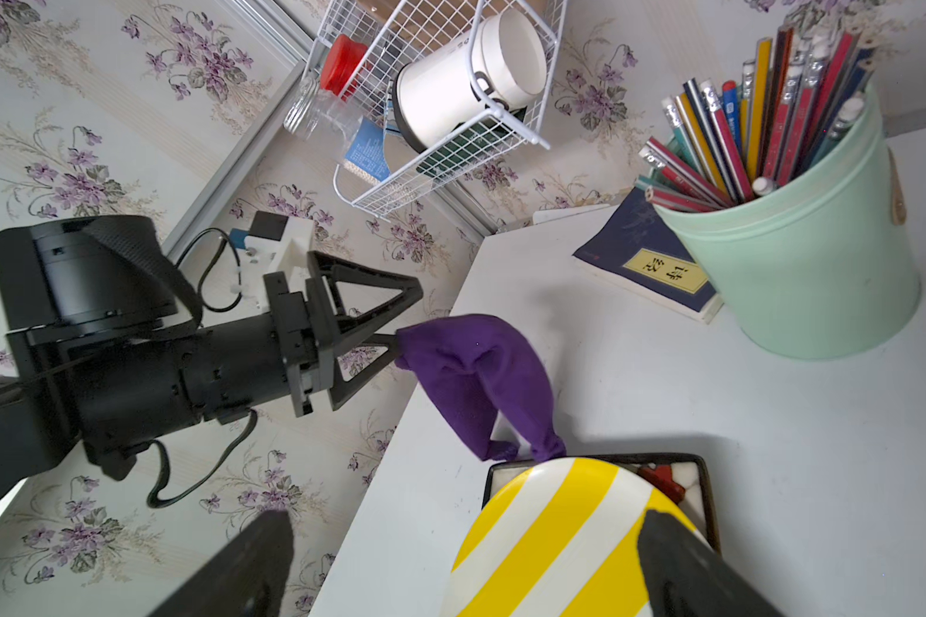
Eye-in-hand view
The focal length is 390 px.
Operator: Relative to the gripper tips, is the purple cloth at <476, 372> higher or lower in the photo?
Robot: Higher
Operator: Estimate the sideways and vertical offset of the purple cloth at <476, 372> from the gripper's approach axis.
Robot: Right: 0.6 inches; down: 4.8 inches
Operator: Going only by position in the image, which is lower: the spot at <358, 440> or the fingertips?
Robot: The fingertips
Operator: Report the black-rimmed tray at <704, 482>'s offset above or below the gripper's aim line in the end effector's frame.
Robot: Down: 5.1 inches
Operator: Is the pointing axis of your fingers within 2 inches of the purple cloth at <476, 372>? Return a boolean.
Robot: False
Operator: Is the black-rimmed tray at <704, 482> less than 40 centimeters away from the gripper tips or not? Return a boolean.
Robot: True
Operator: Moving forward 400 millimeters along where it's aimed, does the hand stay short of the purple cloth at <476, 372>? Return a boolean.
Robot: False
